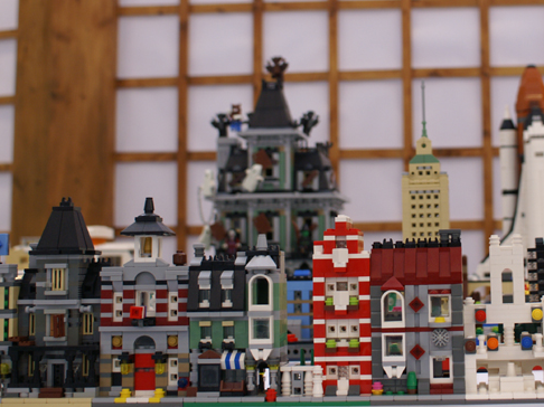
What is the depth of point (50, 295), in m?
0.727
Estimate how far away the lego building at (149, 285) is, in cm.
75.2
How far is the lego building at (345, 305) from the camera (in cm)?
74.4
